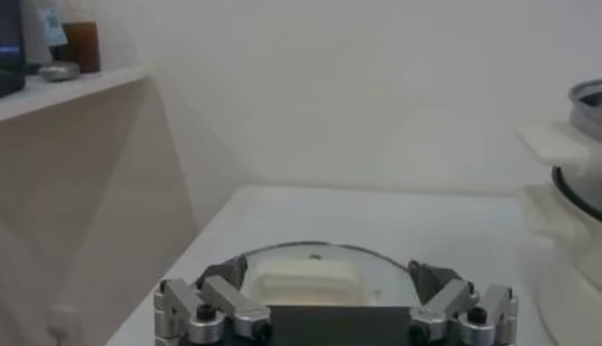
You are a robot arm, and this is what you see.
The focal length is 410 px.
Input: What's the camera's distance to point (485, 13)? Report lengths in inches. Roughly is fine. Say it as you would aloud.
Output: Twenty-three inches
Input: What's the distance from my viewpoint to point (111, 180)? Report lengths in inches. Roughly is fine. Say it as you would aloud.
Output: Thirty-three inches
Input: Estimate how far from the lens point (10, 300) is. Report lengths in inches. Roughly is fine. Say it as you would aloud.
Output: Forty inches
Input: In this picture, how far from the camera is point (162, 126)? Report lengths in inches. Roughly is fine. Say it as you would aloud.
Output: Thirty inches
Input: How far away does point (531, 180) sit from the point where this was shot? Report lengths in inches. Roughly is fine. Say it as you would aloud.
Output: Twenty-five inches
